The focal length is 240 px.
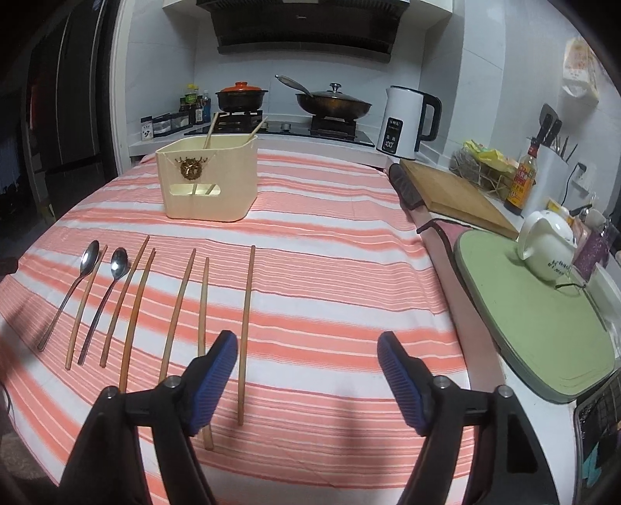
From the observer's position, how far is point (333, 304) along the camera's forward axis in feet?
0.873

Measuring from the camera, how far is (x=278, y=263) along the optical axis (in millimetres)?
312

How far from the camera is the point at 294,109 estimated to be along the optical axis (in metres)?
1.124

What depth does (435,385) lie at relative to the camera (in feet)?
0.224

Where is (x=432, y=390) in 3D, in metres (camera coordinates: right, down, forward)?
(0.044, 0.042, 0.067)

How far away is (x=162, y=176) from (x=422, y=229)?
43.7cm

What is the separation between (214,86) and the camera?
1035 mm

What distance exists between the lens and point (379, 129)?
112.5 cm

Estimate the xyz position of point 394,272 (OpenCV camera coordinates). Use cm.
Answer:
(12.1, 0.5, 31.5)

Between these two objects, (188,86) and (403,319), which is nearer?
(403,319)

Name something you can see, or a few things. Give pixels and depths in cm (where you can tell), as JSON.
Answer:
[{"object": "green mat", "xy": [523, 321]}, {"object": "striped tablecloth", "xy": [330, 272], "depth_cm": 30.6}, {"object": "cream utensil holder", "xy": [209, 180], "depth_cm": 33.2}]

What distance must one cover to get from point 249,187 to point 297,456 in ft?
1.298

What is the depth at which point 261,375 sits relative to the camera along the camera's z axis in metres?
0.196

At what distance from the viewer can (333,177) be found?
1.896ft

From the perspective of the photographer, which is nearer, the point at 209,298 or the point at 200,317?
the point at 200,317

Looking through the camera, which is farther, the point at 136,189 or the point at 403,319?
the point at 136,189

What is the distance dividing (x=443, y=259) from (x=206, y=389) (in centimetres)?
31.4

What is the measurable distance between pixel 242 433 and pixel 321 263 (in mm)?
226
